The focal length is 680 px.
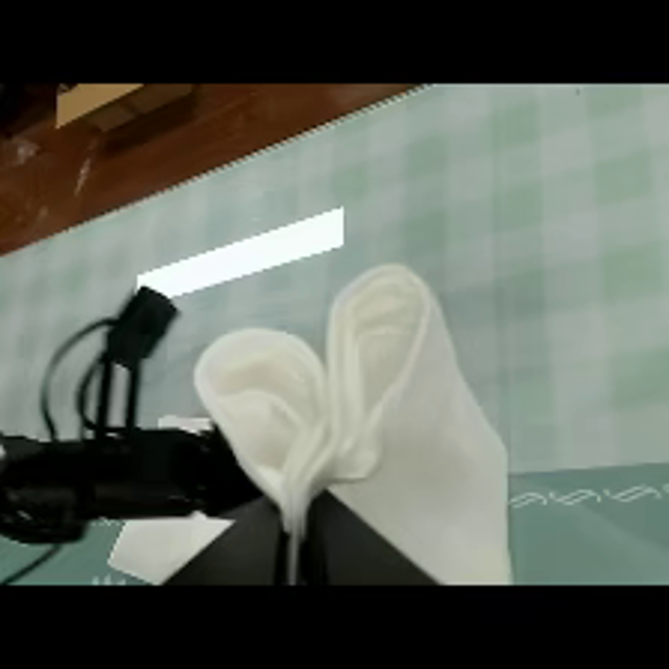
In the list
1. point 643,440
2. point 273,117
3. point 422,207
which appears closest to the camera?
point 643,440

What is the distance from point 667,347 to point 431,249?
198 millimetres

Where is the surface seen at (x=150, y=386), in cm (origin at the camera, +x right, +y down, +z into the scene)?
(-14.4, 1.4, 70.7)

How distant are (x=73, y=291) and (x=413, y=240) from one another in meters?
0.45

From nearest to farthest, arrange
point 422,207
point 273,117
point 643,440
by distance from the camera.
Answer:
point 643,440 → point 422,207 → point 273,117

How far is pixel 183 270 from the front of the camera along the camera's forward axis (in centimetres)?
73.6

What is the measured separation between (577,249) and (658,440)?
15.2 cm

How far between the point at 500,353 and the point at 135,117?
72.51 inches

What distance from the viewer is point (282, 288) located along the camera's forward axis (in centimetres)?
64.8

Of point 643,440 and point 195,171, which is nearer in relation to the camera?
point 643,440

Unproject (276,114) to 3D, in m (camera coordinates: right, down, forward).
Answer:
(-0.035, -0.649, 1.722)

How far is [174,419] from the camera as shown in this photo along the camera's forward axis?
671 mm

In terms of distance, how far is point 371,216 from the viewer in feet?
2.02

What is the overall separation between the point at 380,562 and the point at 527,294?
16.27 inches

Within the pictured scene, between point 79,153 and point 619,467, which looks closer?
point 619,467

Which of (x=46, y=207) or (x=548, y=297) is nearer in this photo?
(x=548, y=297)

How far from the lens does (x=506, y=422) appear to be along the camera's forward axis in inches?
19.20

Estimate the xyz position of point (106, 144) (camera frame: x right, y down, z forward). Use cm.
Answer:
(-56.9, -70.6, 211.8)

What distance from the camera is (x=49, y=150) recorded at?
2294 mm

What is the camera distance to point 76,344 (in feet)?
2.63

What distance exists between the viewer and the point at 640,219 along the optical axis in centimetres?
48.3

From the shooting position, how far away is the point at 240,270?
688mm

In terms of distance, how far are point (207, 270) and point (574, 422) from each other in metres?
0.40
